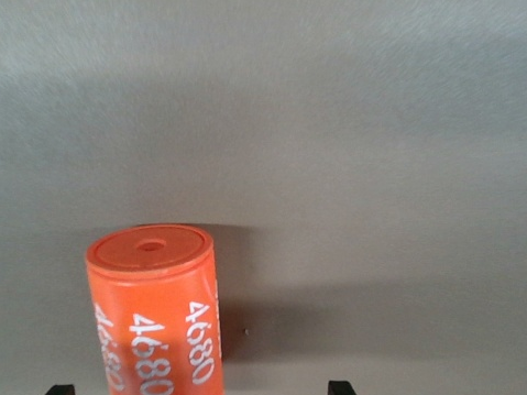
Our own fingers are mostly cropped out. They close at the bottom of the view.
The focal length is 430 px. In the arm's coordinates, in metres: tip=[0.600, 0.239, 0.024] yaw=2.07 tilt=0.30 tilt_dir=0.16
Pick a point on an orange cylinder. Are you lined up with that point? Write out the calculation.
Orange cylinder: at (155, 341)
Going straight down, the gripper lands at: (204, 392)
Error right in the picture ≈ -0.015 m
Error up in the picture ≈ 0.030 m
Picture right, in the arm's axes = (cos(yaw), sin(yaw)) = (cos(2.07), sin(2.07)) = (-0.479, 0.878)
Picture up, in the arm's axes = (-sin(yaw), cos(yaw)) = (-0.878, -0.479)
Move = error right · picture right + error up · picture up = -0.015 · (-0.479, 0.878) + 0.030 · (-0.878, -0.479) = (-0.019, -0.028) m
Goal = tip + move = (0.600, 0.239) + (-0.019, -0.028) = (0.581, 0.211) m
Length of the move = √((-0.019)² + (-0.028)²) = 0.034 m
Lined up (within 0.02 m)? 0.034 ≥ 0.02, so no
